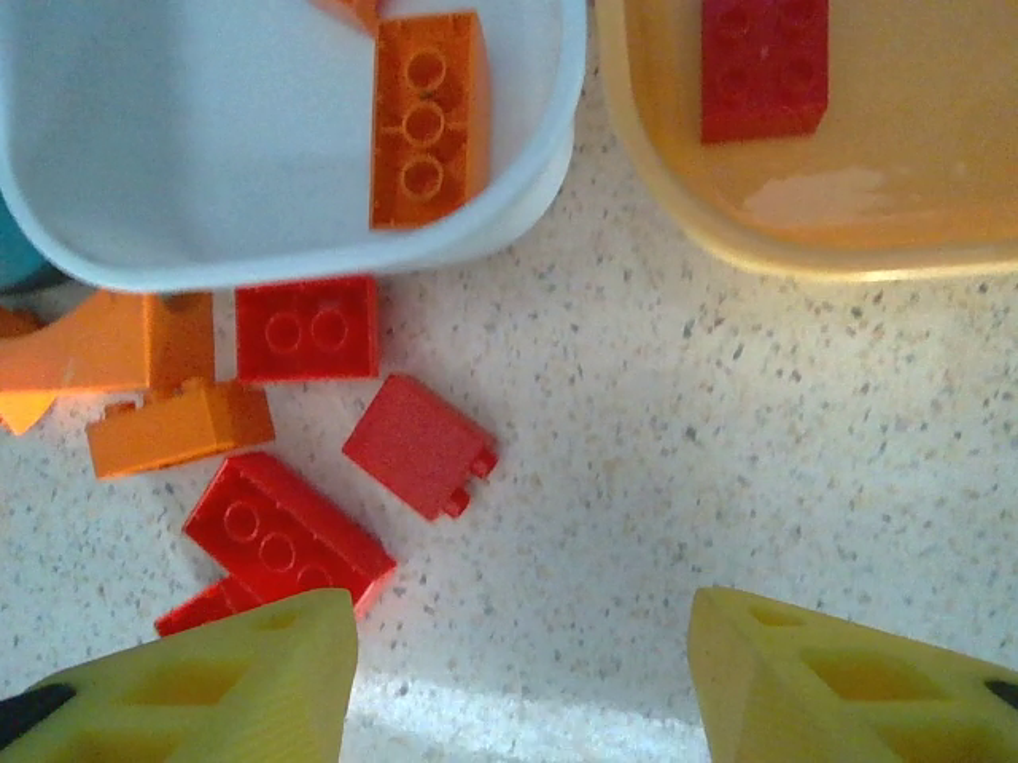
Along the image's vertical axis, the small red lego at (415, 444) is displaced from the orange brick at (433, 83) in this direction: down.
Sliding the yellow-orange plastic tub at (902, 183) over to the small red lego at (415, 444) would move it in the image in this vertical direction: down.
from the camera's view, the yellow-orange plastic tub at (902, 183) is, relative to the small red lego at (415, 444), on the right.
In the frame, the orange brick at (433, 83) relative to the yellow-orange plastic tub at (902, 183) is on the left.
